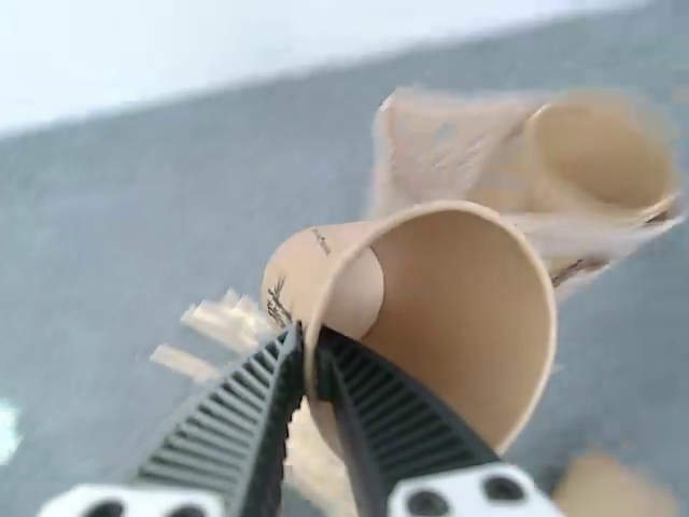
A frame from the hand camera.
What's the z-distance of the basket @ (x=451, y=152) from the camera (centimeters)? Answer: Maybe 28.7 cm.
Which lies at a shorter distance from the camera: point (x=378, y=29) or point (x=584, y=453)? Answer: Point (x=584, y=453).
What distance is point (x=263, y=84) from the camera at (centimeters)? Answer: Roughly 45.9 cm.
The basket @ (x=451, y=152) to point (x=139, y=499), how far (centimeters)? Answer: Close to 25.5 cm.
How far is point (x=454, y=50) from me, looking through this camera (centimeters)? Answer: The camera is 50.2 cm from point (x=454, y=50).
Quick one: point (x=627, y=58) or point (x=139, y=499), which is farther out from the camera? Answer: The farther one is point (x=627, y=58).
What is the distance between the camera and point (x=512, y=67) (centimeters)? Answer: Depth: 49.7 cm.
